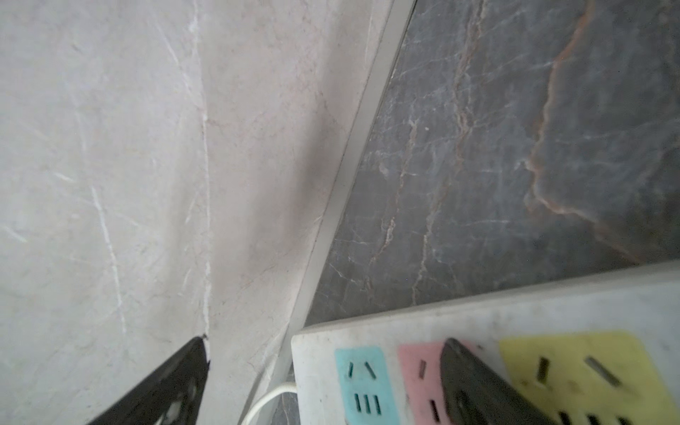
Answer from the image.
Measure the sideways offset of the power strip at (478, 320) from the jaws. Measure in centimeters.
5.8cm to the right
